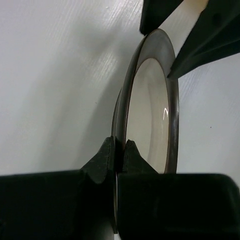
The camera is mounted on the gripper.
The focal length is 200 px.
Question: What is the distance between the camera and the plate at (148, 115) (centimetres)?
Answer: I'd say 29.9cm.

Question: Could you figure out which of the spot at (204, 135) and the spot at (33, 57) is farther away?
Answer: The spot at (204, 135) is the farther one.

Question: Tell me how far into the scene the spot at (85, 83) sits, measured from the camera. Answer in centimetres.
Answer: Around 29.6cm.

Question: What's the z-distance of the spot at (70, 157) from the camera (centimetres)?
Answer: Around 31.1cm.

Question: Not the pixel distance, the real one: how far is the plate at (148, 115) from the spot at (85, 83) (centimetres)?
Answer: Just about 10.7cm.

